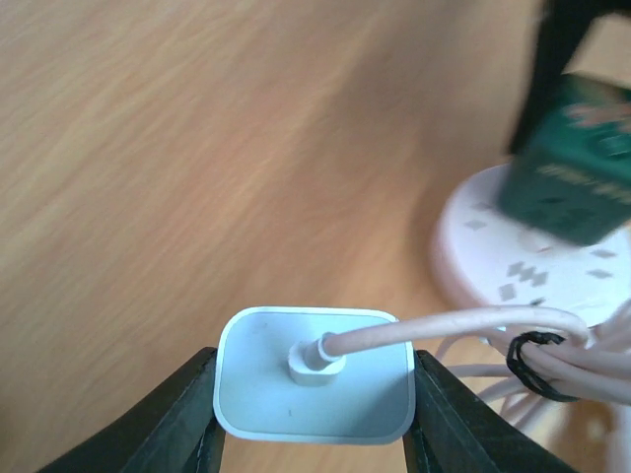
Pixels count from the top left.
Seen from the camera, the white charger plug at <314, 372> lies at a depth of 8 cm.
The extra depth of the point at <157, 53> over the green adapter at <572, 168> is 15 cm.
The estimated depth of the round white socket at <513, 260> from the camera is 20 cm.
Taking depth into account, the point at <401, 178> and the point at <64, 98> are 27 cm apart.
